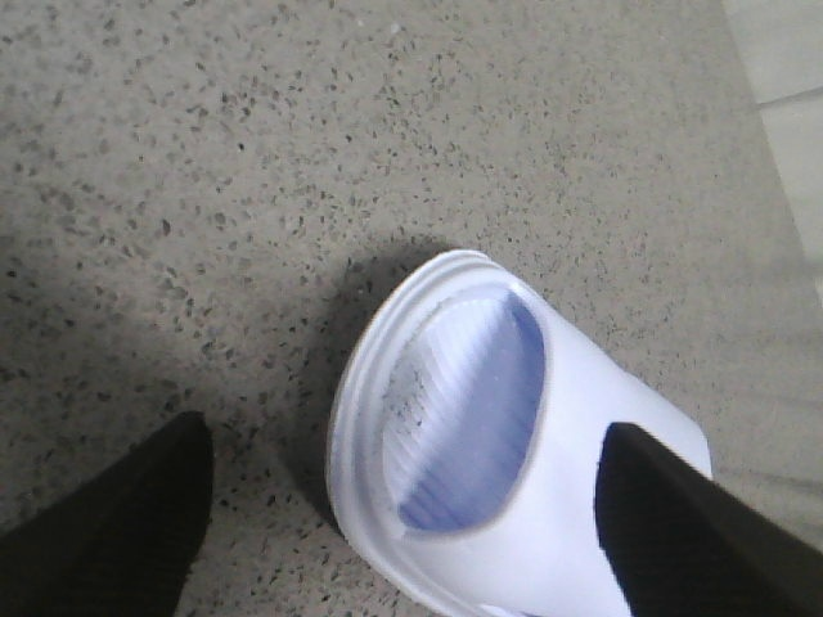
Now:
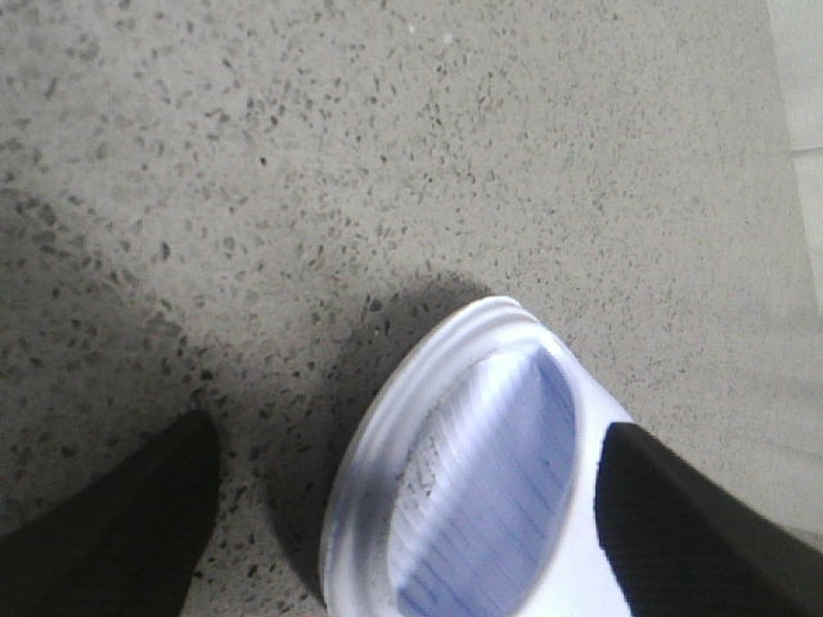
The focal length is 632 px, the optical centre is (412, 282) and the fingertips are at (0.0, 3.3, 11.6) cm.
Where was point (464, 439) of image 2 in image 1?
[448, 377]
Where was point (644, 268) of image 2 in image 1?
[614, 223]
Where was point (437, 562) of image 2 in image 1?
[432, 484]
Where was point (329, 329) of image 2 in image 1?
[317, 289]
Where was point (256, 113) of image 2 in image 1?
[230, 106]
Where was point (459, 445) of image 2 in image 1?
[444, 382]
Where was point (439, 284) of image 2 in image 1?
[414, 247]
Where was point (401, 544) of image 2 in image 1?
[398, 464]
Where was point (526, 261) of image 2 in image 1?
[495, 222]
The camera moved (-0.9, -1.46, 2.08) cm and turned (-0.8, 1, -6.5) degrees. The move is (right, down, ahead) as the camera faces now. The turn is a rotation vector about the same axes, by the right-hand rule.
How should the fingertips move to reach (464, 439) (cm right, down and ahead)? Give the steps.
Same point in image 1: (448, 377)
Lens distortion: small
With the camera's turn undone = (448, 377) rotated by (0.8, -1, 6.5) degrees = (426, 371)
Parallax in y = 371 − 439 = -68 px
Pixels from centre = 371 − 282 = 89 px
Depth = (focal length × move down − pixels from centre × move ahead) ÷ parallax = (632 × (-1.46) − 89 × 2.08) ÷ (-68) = (-922.72 − 185.12) ÷ (-68) = -1107.84 ÷ (-68) = 16.3 cm
Right of the camera = (x − centre x) × depth ÷ focal length = (464 − 412) × 16.3 ÷ 632 = 1.3 cm
Down from the camera = (y − centre y) × depth ÷ focal length = (439 − 282) × 16.3 ÷ 632 = 4.0 cm
From the fingertips = (right, down, depth) − fingertips = (1.3, 4.0, 16.3) − (0.0, 3.3, 11.6) = (1.3, 0.7, 4.7) cm
Would the fingertips close on that exact spot? no
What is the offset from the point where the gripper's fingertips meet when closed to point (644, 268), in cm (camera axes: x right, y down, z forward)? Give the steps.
Same point in image 1: (614, 223)
Lens distortion: small
With the camera's turn undone = (614, 223) rotated by (0.8, -1, 6.5) degrees = (608, 237)
Parallax in x = 608 − 644 = -36 px
Pixels from centre = 608 − 412 = 196 px
Depth = (focal length × move right − pixels from centre × move ahead) ÷ parallax = (632 × (-0.9) − 196 × 2.08) ÷ (-36) = (-568.8 − 407.68) ÷ (-36) = -976.48 ÷ (-36) = 27.1 cm
Right of the camera = (x − centre x) × depth ÷ focal length = (644 − 412) × 27.1 ÷ 632 = 9.9 cm
Down from the camera = (y − centre y) × depth ÷ focal length = (268 − 282) × 27.1 ÷ 632 = -0.6 cm
From the fingertips = (right, down, depth) − fingertips = (9.9, -0.6, 27.1) − (0.0, 3.3, 11.6) = (9.9, -3.9, 15.5) cm
Would the fingertips close on that exact spot? no
